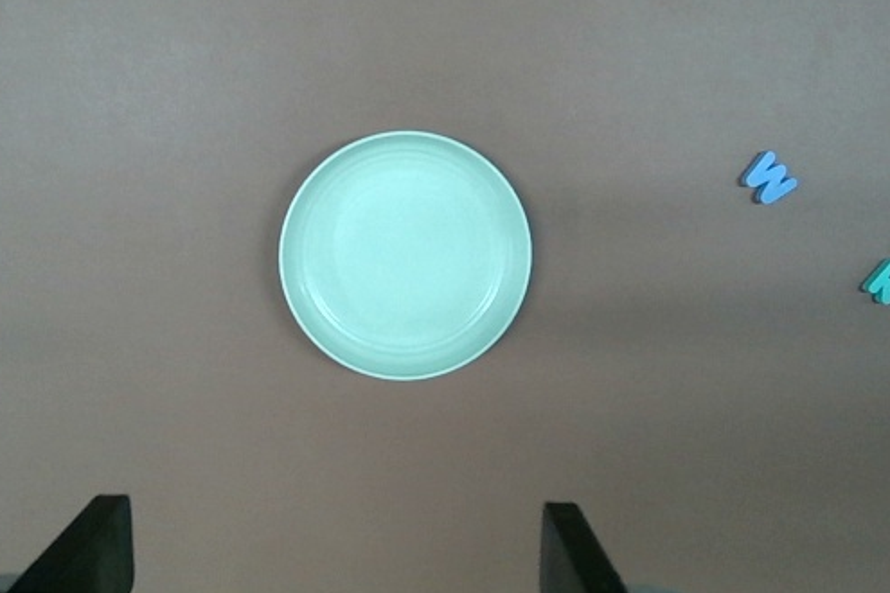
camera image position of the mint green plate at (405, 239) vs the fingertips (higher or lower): higher
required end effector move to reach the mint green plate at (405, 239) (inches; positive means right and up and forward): +1.1, +2.1, +16.2
